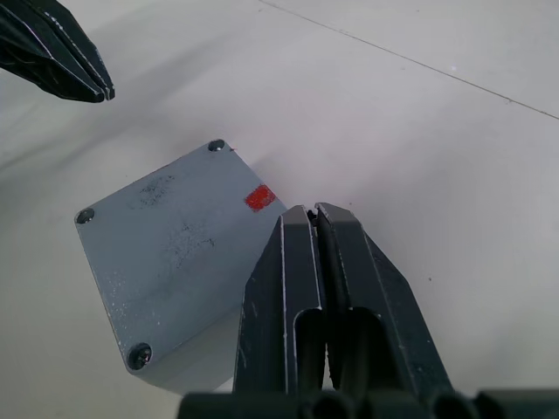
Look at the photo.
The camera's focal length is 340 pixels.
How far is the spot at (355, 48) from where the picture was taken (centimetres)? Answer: It's about 28.3cm away.
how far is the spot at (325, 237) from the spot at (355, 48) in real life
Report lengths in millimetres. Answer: approx 249mm
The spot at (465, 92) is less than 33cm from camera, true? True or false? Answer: True
